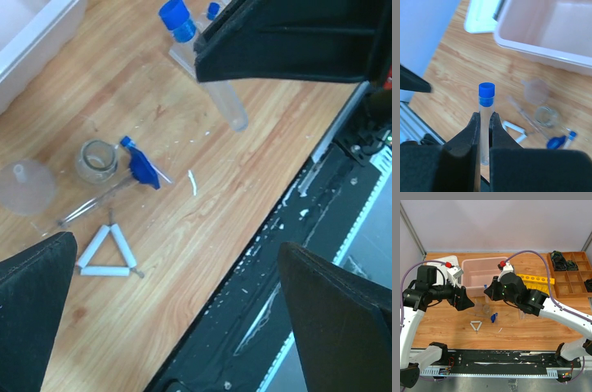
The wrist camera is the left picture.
How much does the wrist need to advance for the fingertips to be even with the thin rod at 88,205? (Unit: inches) No need to be exact. about 7 in
Is the thin rod at 88,205 left or right of the robot hand? left
